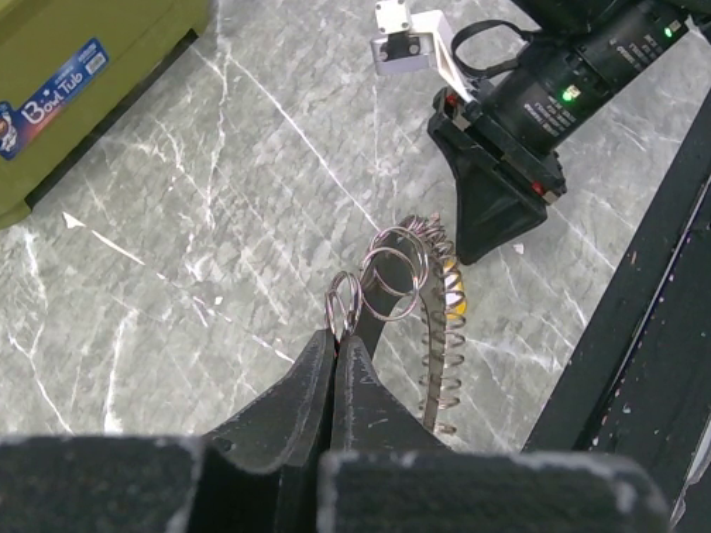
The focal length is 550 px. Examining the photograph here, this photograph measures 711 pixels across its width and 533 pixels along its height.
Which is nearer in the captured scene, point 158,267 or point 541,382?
point 541,382

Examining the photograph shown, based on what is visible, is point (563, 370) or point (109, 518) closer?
point (109, 518)

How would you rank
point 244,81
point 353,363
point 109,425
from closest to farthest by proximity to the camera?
point 353,363
point 109,425
point 244,81

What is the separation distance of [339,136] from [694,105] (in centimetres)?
31.6

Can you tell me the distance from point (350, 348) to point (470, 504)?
3.79 inches

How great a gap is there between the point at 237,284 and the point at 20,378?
18.5cm

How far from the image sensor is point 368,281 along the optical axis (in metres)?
0.167

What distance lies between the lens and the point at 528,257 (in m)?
0.436

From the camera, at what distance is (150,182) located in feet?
1.639

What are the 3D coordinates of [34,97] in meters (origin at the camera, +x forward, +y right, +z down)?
(0.432, -0.249, -0.131)

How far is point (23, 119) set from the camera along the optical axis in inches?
17.04

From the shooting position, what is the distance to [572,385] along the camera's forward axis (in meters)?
0.394

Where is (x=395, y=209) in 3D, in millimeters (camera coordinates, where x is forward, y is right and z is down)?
(465, 34, -48)

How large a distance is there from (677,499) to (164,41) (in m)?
0.564

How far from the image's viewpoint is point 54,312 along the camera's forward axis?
455 millimetres

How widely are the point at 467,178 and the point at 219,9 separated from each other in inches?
14.61

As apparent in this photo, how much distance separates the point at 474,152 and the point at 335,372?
0.865 ft

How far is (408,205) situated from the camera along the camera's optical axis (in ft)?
1.528

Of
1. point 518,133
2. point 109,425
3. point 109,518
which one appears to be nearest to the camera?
point 109,518

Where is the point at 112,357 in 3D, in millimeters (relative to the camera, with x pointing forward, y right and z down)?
(433, -191, 72)

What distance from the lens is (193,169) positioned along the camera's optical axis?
501 mm

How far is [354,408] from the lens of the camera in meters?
0.092

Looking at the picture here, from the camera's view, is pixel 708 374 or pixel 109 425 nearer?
pixel 708 374
